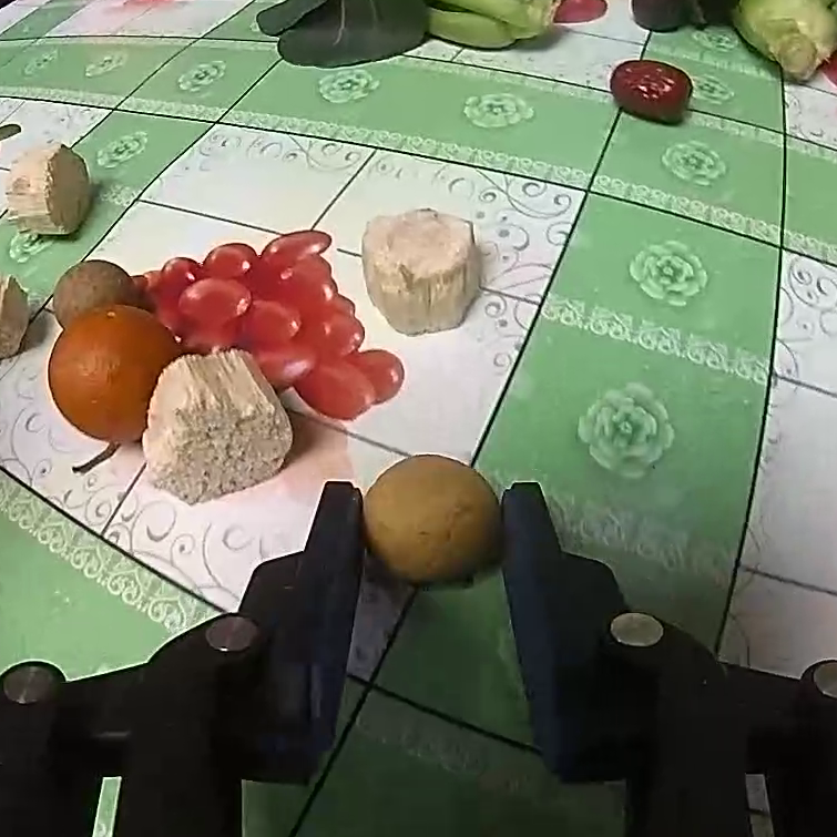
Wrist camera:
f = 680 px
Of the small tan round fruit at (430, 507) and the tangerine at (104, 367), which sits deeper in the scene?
The tangerine

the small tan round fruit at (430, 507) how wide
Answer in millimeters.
23 millimeters

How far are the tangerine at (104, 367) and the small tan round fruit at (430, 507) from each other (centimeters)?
7.3 centimeters

